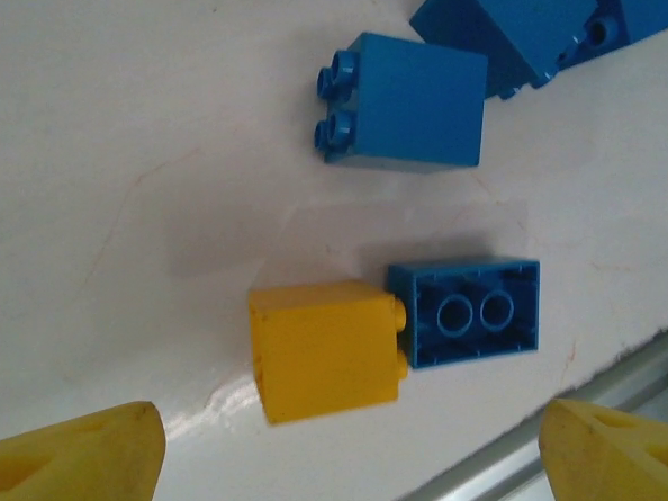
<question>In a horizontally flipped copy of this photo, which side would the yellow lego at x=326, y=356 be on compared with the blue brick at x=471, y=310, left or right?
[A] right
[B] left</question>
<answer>[A]</answer>
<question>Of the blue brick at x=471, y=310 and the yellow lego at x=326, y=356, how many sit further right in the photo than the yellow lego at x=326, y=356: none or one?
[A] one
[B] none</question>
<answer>[A]</answer>
